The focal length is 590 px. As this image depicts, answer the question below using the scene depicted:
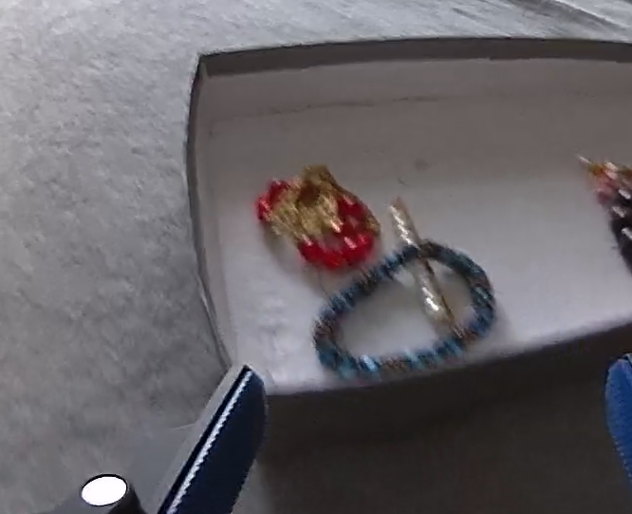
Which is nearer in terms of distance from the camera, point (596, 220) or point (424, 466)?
point (424, 466)

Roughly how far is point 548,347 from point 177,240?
5.75 inches

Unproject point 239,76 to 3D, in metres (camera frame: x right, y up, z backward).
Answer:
(-0.040, 0.087, -0.278)

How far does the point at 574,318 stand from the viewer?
200 mm

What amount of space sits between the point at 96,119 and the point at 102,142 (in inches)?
0.92

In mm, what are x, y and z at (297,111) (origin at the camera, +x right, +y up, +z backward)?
(-11, 74, -294)

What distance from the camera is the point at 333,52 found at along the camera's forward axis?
0.282m

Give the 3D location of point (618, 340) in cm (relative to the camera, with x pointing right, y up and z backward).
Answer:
(9.0, -2.7, -15.9)

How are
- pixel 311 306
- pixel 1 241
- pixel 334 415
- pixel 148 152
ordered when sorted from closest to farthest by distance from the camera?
pixel 334 415, pixel 311 306, pixel 1 241, pixel 148 152

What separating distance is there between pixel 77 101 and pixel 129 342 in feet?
0.573

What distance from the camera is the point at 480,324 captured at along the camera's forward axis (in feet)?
0.634

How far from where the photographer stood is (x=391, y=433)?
0.165 meters

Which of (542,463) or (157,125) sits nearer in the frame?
(542,463)

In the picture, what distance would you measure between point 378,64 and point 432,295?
144 mm

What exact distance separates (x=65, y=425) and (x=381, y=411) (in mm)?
99

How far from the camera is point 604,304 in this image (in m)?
0.205

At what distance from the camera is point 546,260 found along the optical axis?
222 mm

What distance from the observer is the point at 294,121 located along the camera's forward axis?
28.8 centimetres

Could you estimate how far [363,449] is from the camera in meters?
0.164

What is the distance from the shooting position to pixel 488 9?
41.9 cm

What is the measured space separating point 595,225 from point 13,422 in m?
0.243

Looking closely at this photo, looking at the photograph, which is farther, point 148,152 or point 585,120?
point 585,120

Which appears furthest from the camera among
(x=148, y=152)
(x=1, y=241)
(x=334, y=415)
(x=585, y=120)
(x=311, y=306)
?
(x=585, y=120)
